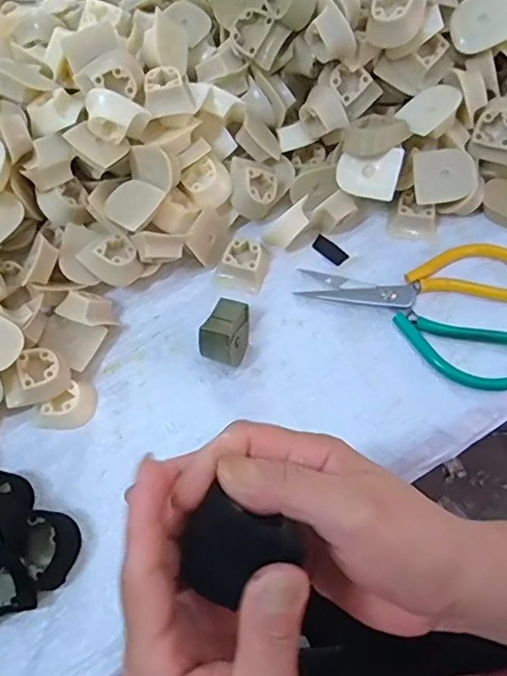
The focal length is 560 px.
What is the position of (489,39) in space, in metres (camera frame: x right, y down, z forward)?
(0.187, -0.237, 0.453)

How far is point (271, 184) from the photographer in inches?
19.01

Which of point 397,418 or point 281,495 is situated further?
point 397,418

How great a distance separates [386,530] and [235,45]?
42.5cm

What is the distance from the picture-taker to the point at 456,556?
230 mm

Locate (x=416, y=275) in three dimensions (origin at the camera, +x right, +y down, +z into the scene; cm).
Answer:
(13.3, -5.2, 46.9)

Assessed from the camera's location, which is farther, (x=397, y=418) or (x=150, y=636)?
(x=397, y=418)

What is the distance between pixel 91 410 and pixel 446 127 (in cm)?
36.7

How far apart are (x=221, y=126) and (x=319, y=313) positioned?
0.597ft

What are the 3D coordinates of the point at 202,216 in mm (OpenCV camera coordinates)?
(-43, -101, 467)

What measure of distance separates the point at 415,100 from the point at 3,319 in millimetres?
372

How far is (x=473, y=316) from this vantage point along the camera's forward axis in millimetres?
460

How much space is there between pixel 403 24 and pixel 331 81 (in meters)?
0.067

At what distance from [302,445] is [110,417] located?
9.07 inches

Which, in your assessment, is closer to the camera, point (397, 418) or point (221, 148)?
point (397, 418)

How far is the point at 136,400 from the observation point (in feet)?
1.458

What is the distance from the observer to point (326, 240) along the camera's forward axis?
0.493 metres

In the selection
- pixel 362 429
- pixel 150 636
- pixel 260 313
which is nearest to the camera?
pixel 150 636

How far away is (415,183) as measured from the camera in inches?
18.55

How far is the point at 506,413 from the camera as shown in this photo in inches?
17.08

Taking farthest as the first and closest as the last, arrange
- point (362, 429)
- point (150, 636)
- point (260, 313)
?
point (260, 313) → point (362, 429) → point (150, 636)

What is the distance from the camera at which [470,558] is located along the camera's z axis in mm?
234

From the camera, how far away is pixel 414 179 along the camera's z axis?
47.1cm
